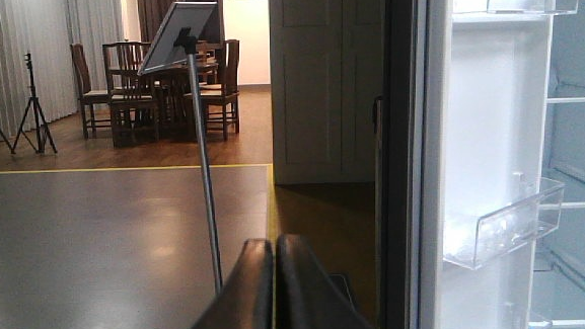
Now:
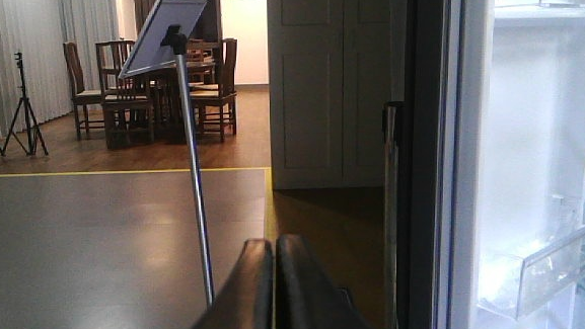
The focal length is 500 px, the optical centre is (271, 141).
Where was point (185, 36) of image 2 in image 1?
[195, 38]
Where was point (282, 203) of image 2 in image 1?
[283, 197]
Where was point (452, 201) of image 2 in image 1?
[421, 173]
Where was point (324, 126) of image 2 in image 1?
[324, 123]
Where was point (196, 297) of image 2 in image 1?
[202, 282]
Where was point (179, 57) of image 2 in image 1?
[190, 57]
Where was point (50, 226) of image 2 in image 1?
[61, 219]
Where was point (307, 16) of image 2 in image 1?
[307, 18]
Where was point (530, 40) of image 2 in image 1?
[488, 41]
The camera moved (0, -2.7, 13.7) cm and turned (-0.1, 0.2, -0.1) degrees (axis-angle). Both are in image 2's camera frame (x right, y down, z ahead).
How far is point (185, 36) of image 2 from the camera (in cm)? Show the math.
Same point in image 1: (195, 38)
Lens distortion: small
Without the rotation = (195, 38) rotated by (0.1, -0.2, 0.1) degrees = (193, 37)
Shift in x = 193 - 185 = 8 px, too small to triangulate
Depth by eye ≈ 129.6 cm
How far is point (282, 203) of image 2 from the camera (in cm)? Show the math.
Same point in image 1: (283, 197)
Lens distortion: small
Without the rotation = (283, 197) rotated by (0.1, -0.2, 0.1) degrees = (281, 196)
Shift in y = 196 - 203 = -7 px, too small to triangulate
Depth by eye ≈ 329.6 cm
